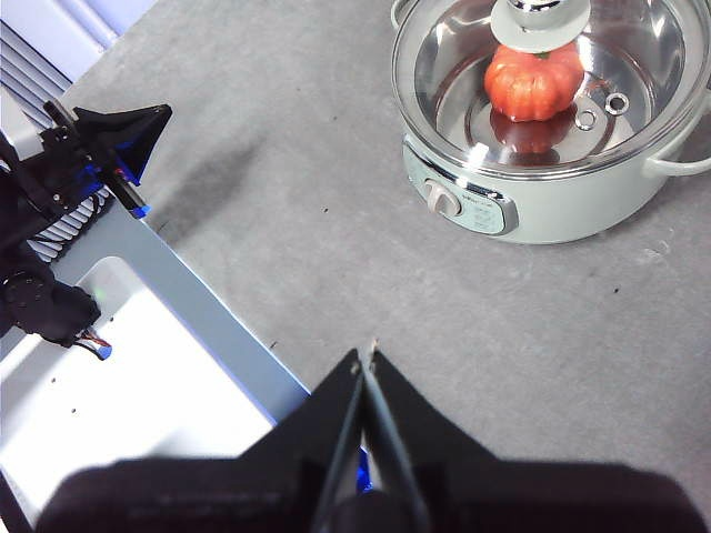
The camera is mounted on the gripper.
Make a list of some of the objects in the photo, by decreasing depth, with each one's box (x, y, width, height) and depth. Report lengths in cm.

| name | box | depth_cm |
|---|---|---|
| white plastic tray | [0, 258, 271, 266] | 54.2 |
| glass pot lid | [393, 0, 318, 180] | 43.4 |
| red tomato | [484, 42, 100, 80] | 43.3 |

